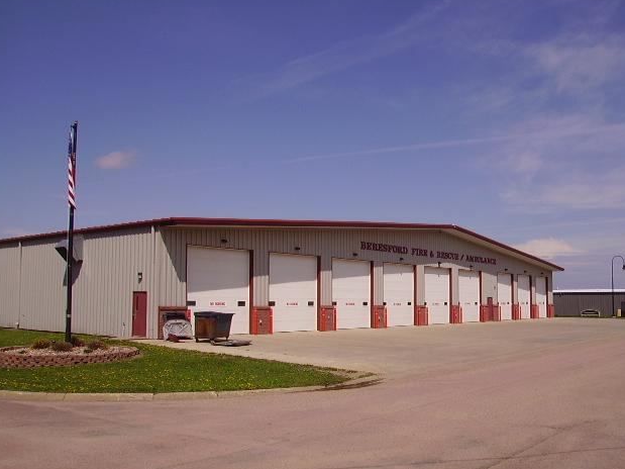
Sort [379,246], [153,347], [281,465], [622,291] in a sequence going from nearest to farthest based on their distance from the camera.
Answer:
[281,465] → [153,347] → [379,246] → [622,291]

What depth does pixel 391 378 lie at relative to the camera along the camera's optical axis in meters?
14.5

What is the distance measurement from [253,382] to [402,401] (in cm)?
326

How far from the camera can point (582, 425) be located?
888 cm

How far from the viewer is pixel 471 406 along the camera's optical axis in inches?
406

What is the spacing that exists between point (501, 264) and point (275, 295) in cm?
2610

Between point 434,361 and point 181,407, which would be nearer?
point 181,407

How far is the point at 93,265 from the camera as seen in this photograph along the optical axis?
88.5 feet

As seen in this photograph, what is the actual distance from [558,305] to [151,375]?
234 ft

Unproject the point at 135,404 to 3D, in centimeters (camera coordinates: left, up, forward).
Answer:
(287, -276, 1068)

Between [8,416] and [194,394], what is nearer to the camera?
[8,416]

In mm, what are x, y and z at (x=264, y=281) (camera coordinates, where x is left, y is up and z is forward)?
(2071, -2009, 28102)

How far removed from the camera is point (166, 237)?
79.9 feet

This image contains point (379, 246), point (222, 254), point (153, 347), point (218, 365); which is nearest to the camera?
point (218, 365)

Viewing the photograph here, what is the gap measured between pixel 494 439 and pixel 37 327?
26571 mm

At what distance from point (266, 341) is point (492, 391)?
13.0 metres

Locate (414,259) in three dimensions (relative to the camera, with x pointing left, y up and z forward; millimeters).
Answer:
(-5960, -1448, 38395)

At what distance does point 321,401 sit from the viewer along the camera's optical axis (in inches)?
441

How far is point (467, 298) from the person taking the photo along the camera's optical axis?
4479 cm

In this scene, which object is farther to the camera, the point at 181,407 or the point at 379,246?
the point at 379,246

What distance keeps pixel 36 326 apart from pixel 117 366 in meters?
17.5

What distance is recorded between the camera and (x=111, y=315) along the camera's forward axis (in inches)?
1009

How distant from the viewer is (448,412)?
978 cm
